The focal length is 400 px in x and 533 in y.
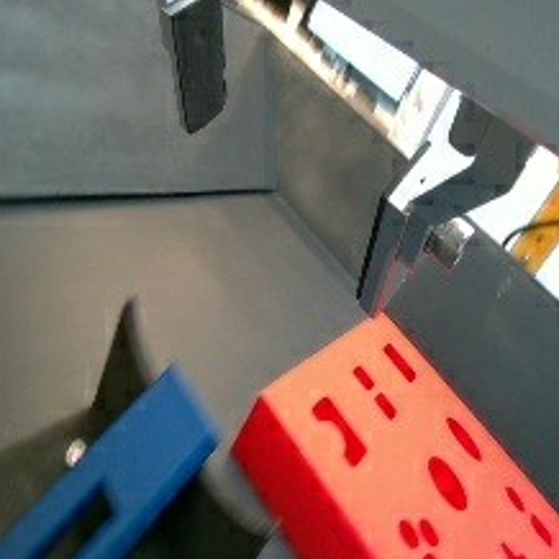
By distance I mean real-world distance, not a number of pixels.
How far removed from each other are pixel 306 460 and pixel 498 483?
209mm

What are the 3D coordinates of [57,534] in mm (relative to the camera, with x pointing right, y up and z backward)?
(-100, -87, -177)

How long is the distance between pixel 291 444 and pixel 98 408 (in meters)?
0.12

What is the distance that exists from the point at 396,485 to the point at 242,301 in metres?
0.20

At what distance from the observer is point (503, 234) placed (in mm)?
574

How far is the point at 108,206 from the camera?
39.3 centimetres

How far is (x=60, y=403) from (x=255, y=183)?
0.40 m

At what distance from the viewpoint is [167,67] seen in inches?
18.56

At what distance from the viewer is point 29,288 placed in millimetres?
284

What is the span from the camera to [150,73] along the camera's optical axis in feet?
1.47

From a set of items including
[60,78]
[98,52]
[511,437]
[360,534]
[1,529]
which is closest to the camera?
[1,529]

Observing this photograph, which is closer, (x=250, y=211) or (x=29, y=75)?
(x=29, y=75)

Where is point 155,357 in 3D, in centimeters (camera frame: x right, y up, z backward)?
(-9.7, -4.6, -30.9)

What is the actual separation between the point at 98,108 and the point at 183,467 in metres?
0.31

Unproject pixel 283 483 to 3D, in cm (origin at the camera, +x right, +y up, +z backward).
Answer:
(0.2, -10.2, -27.0)

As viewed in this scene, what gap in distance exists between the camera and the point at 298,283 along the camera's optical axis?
50.3 cm

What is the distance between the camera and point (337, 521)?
0.817ft

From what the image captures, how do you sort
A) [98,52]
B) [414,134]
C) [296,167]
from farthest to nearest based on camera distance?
1. [296,167]
2. [414,134]
3. [98,52]

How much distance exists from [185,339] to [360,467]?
0.16 meters

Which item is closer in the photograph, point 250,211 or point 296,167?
point 250,211

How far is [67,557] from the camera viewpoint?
0.632 ft

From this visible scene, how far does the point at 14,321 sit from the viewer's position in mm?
261

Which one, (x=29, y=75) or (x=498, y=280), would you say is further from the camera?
(x=498, y=280)
